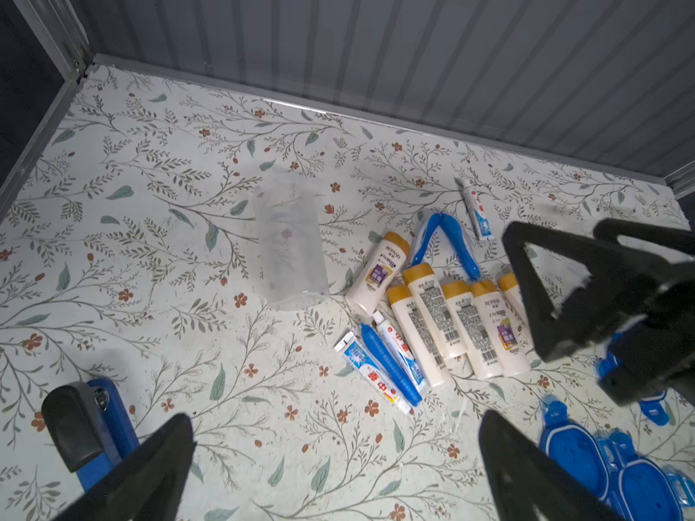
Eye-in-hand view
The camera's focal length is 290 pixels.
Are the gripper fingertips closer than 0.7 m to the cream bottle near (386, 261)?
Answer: Yep
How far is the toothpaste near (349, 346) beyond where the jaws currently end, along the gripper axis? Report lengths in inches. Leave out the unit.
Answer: 8.4
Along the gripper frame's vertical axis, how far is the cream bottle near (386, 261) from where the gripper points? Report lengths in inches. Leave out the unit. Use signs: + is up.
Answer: -3.5
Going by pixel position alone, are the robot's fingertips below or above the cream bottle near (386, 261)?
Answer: Below
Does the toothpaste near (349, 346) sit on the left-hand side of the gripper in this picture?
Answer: Nope
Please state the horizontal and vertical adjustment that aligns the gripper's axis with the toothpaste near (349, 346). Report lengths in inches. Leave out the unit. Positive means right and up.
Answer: (0.8, -6.3)
